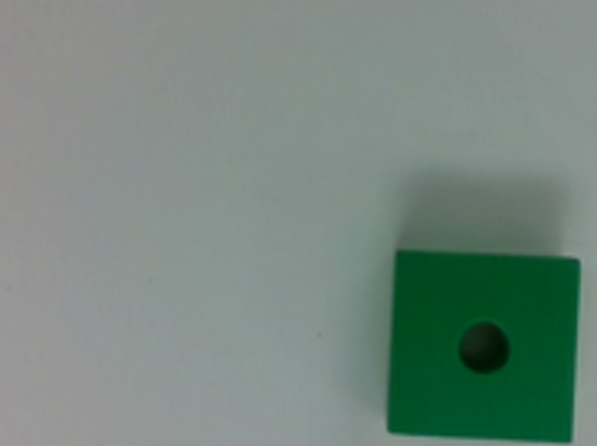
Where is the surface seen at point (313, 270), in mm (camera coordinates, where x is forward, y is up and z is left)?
(354, -17, -5)

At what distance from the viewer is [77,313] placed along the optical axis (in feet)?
1.182

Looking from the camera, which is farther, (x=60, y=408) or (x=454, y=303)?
(x=60, y=408)

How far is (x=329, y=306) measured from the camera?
35.3 cm

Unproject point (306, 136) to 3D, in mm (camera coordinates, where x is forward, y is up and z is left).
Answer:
(355, 31, -3)

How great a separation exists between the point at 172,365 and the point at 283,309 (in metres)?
0.044

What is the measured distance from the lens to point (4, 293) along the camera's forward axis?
1.189 ft

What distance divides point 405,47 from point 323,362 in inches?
4.50

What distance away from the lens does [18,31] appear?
36.3 centimetres

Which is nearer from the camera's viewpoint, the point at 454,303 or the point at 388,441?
the point at 454,303

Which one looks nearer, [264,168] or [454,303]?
[454,303]

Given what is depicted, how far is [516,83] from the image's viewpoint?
34.9 centimetres

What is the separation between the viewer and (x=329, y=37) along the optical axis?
0.354 meters

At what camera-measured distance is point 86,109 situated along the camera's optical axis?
36.1 centimetres

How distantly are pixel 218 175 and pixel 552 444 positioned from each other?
0.480 feet

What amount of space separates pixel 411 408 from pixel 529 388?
1.52 inches

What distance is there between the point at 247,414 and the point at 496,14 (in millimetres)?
165

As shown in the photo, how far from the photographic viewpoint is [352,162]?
353mm

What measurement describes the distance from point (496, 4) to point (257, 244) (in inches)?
4.67

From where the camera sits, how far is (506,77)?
0.349 meters

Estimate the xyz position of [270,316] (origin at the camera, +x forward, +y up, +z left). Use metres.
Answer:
(0.355, -0.033, 0.010)
